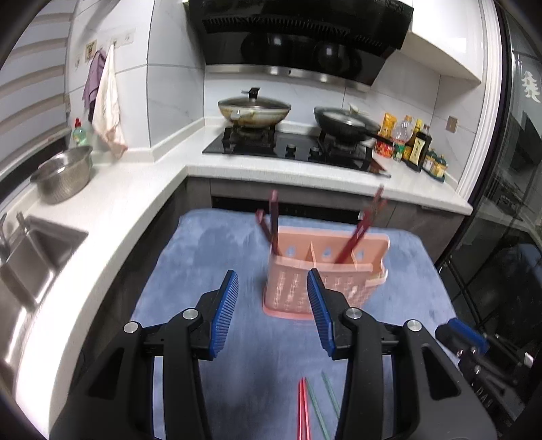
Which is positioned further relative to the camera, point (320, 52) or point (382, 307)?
point (320, 52)

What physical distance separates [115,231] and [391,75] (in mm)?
1431

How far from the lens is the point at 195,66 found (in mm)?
772

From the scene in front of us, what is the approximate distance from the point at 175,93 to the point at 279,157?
519 millimetres

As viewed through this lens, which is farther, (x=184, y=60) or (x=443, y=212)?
(x=443, y=212)

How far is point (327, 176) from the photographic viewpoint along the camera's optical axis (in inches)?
26.25

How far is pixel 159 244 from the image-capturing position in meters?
0.528

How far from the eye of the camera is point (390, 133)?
1.029 metres

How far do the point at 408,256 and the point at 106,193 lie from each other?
2.831 ft

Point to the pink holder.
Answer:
(325,281)

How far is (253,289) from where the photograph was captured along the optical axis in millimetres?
371

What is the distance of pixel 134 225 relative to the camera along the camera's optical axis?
0.385 meters

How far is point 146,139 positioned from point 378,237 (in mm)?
730

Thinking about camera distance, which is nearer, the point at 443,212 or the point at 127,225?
the point at 127,225

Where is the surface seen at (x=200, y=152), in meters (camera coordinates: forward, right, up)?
(0.731, -0.269, 0.257)

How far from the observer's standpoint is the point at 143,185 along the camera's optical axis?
50.9cm

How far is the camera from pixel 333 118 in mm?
751

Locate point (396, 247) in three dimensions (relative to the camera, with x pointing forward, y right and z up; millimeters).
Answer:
(492, 340, -76)
